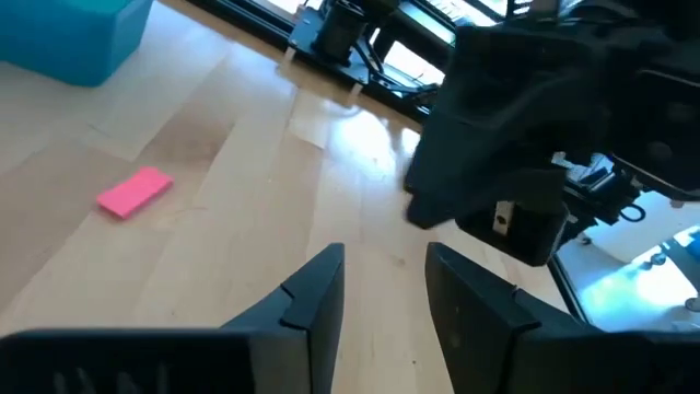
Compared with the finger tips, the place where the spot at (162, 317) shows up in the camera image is lower.
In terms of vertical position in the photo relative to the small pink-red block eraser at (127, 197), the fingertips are further down.
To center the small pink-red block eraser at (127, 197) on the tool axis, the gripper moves 0.16 m left and 0.02 m down.
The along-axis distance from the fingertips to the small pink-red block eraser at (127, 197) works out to 0.12 m.
